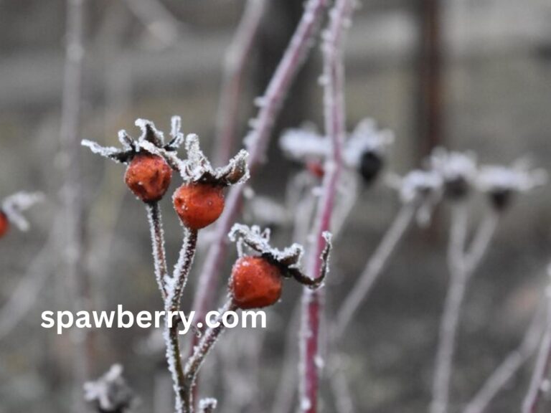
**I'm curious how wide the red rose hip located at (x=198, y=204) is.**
1.2 centimeters

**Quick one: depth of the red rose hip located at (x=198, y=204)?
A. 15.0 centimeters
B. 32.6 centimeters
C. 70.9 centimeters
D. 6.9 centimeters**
B

